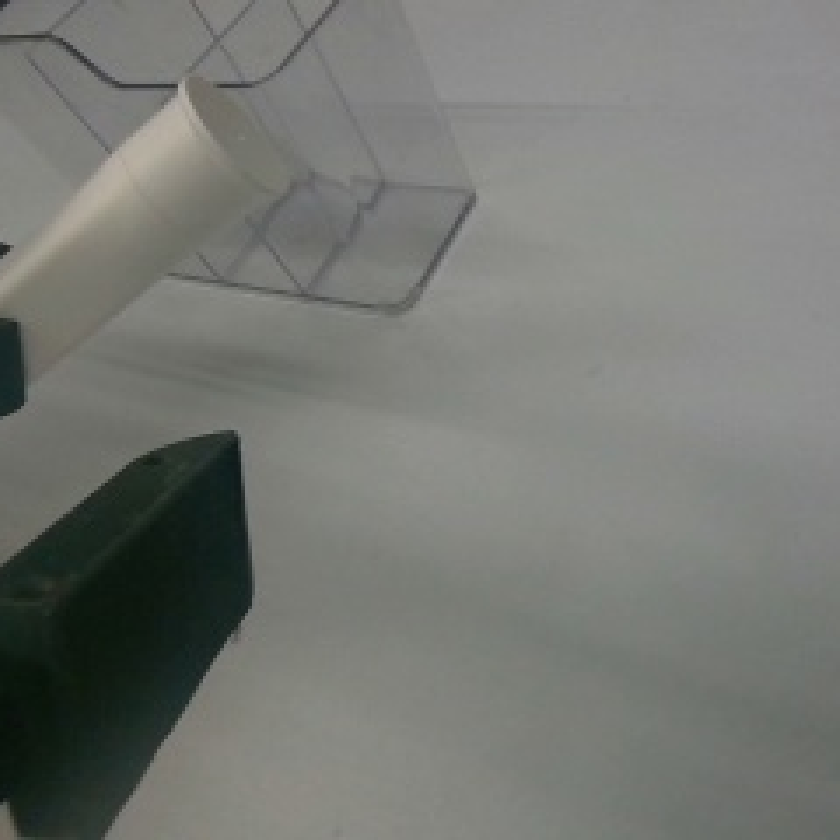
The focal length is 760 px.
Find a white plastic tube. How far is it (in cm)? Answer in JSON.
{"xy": [197, 169], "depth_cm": 13.9}
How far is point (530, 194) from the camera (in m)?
0.261
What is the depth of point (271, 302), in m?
0.270
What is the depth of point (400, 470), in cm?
21.2
